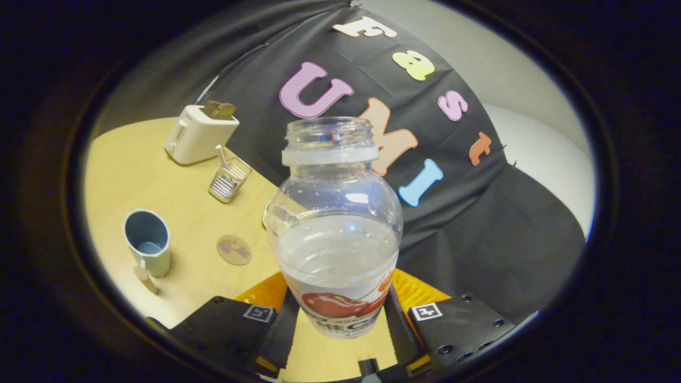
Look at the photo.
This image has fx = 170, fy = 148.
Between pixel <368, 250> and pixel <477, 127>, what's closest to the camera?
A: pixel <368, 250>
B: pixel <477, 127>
A
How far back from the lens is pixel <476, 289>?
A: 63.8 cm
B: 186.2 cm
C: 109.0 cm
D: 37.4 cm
A
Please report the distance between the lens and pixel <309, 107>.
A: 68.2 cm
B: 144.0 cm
A
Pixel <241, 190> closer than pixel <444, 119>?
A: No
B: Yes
B
